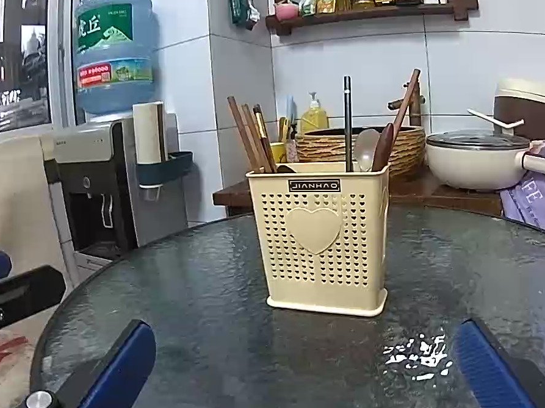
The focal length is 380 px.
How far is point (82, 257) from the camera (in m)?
1.097
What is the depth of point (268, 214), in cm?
39.4
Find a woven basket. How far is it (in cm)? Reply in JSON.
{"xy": [322, 144], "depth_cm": 97.0}
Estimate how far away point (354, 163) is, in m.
0.401
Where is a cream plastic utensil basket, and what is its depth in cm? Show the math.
Pixel: (319, 216)
Endpoints: (259, 237), (385, 239)
Size in pixels = √((385 - 259)² + (239 - 237)²) = 126 px
Physical size ≈ 13.4 cm
Depth = focal length × physical size / size in pixels = 380 × 13.4 / 126 = 40.4 cm
